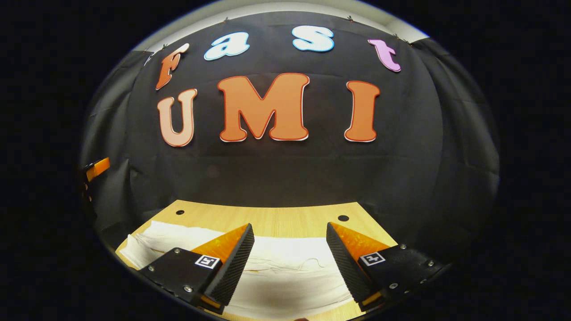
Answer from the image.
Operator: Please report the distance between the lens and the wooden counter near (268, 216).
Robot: about 64.5 cm
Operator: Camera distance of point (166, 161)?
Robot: about 59.2 cm
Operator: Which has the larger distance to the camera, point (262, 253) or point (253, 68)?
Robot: point (253, 68)
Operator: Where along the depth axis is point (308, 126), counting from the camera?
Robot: about 55.3 cm
